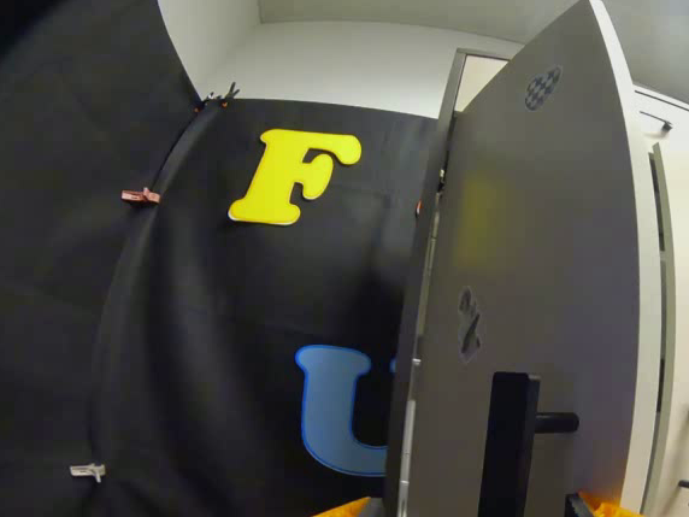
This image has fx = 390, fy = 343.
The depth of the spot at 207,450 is 77 centimeters.
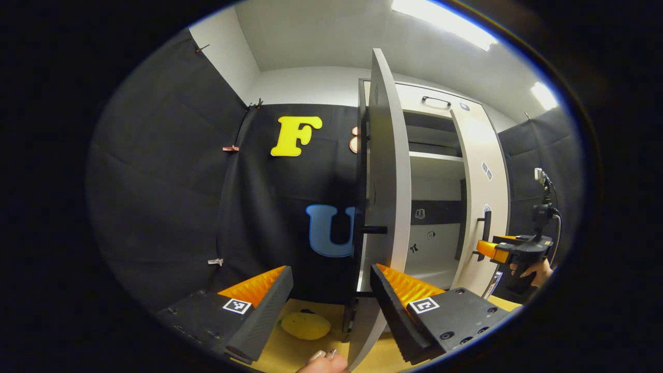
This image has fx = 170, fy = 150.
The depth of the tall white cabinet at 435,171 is 55 centimeters.
